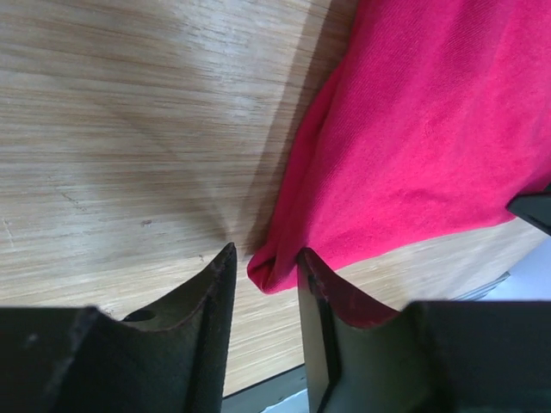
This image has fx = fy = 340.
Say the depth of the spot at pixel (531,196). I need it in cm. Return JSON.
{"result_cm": 23.5}

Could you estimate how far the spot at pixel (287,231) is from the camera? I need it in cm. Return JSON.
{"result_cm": 14.8}

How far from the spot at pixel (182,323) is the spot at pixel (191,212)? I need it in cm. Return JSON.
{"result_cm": 7.0}

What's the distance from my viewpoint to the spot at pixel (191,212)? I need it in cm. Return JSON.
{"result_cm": 12.9}

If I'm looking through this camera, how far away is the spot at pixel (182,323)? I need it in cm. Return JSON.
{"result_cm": 6.4}

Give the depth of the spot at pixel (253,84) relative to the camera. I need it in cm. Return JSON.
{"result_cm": 10.2}

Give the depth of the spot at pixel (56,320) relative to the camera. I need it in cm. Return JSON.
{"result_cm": 3.3}

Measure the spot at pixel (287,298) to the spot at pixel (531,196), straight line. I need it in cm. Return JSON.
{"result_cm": 18.6}

